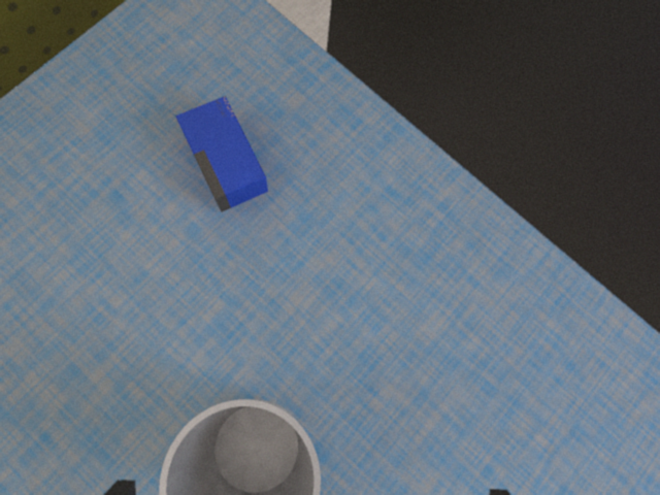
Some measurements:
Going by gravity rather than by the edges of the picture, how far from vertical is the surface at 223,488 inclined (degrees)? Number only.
4
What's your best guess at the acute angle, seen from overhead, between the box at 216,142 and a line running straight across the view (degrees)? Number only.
63
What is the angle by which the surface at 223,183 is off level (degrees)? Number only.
0
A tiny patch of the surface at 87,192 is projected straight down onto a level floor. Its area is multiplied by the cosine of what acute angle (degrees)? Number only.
0
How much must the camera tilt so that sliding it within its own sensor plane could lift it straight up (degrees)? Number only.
76
